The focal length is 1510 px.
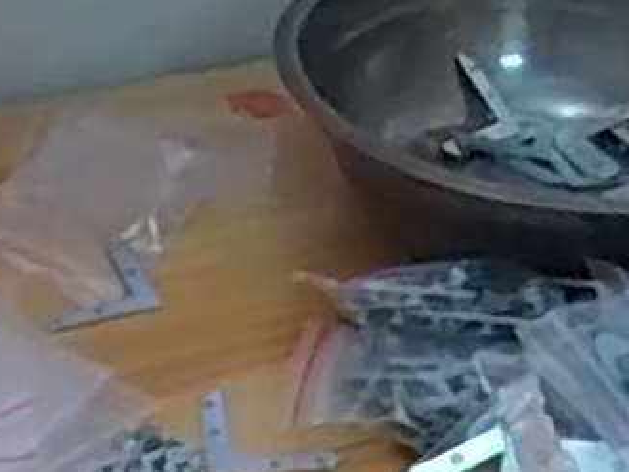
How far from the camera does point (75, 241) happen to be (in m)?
0.57

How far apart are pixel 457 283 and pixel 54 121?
0.23m

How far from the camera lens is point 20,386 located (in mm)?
478

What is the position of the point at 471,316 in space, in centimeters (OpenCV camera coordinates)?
(5.2, 2.7, 50.2)

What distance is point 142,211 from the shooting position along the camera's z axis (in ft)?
1.93

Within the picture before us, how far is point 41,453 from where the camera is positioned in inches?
18.16

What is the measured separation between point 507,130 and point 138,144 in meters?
0.16

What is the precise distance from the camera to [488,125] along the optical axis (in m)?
0.66

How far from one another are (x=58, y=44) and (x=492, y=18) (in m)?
0.19

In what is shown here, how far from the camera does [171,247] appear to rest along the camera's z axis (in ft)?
1.88

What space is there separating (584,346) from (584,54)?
0.800 ft

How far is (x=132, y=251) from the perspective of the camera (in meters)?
0.57

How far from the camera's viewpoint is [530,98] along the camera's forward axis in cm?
66.3

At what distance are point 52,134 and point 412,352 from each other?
223 millimetres

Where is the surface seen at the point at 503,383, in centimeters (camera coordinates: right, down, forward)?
(5.9, 4.6, 47.1)

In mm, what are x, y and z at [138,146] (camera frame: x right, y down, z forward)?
(-71, -37, 627)

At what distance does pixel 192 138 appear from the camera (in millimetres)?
634
